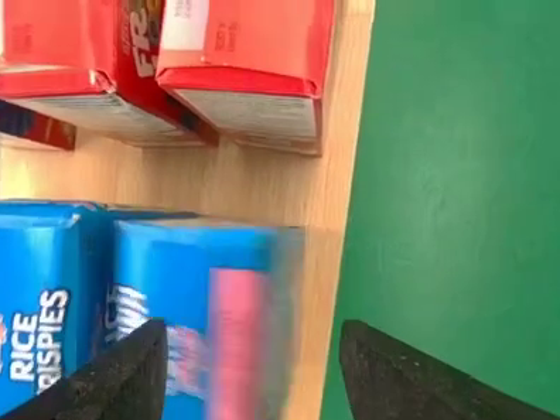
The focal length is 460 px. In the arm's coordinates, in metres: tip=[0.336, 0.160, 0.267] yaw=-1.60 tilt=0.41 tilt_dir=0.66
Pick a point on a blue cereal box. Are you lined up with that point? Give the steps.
Blue cereal box: pixel (204, 269)
Where the gripper would land: (260, 333)
Offset right in the image: about -0.013 m
Offset up in the image: about 0.017 m
Image right, in the arm's axes = (cos(yaw), sin(yaw)) = (cos(-1.60), sin(-1.60)) = (-0.029, -1.000)
Image up, in the arm's axes = (-sin(yaw), cos(yaw)) = (1.000, -0.029)
Move = offset right * image right + offset up * image up = -0.013 * (-0.029, -1.000) + 0.017 * (1.000, -0.029) = (0.017, 0.013) m
Target = tip + move = (0.336, 0.160) + (0.017, 0.013) = (0.353, 0.173) m
Distance to move = sqrt(0.017^2 + 0.013^2) = 0.021 m
Lined up (within 0.02 m)? 0.021 >= 0.02, so no
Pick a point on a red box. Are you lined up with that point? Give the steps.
Red box: pixel (245, 50)
Where the gripper would land: (260, 333)
Offset right in the image: about -0.002 m
Offset up in the image: about 0.069 m
Image right, in the arm's axes = (cos(yaw), sin(yaw)) = (cos(-1.60), sin(-1.60)) = (-0.029, -1.000)
Image up, in the arm's axes = (-sin(yaw), cos(yaw)) = (1.000, -0.029)
Move = offset right * image right + offset up * image up = -0.002 * (-0.029, -1.000) + 0.069 * (1.000, -0.029) = (0.069, 0.000) m
Target = tip + move = (0.336, 0.160) + (0.069, 0.000) = (0.405, 0.160) m
Distance to move = sqrt(0.069^2 + 0.000^2) = 0.069 m
Lined up (within 0.02 m)? 0.069 >= 0.02, so no
